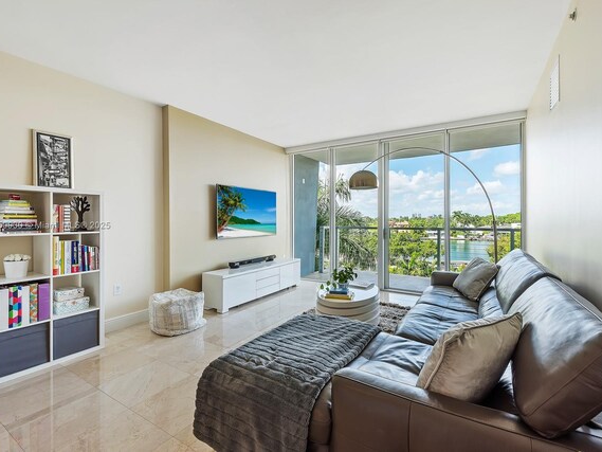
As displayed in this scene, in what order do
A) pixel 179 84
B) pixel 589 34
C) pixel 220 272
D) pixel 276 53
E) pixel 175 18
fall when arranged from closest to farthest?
pixel 589 34
pixel 175 18
pixel 276 53
pixel 179 84
pixel 220 272

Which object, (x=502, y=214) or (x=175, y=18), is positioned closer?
(x=175, y=18)

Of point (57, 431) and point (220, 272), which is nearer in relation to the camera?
point (57, 431)

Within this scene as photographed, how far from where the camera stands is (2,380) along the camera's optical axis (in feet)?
7.46

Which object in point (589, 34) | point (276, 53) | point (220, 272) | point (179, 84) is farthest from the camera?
point (220, 272)

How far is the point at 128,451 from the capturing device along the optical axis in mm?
1605

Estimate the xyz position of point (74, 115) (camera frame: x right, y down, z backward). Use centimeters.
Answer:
(-216, -105, -299)

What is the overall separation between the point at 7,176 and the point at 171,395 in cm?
227

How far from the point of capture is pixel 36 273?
8.70 feet

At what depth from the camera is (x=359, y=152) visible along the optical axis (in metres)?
5.27

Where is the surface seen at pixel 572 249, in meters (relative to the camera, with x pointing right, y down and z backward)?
(1.79, 0.15, -1.92)

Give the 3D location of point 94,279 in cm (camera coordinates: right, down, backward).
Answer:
(-189, 50, -287)

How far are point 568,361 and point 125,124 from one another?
13.0 feet

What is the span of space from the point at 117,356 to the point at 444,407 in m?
2.73

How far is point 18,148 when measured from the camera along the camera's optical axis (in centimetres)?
267

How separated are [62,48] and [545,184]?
4.28m

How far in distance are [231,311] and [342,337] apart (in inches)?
95.0

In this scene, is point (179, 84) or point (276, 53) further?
point (179, 84)

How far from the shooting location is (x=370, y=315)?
286 cm

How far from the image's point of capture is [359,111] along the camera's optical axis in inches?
151

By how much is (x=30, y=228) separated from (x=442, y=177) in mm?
4793

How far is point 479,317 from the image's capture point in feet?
7.38

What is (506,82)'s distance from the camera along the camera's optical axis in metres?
3.01
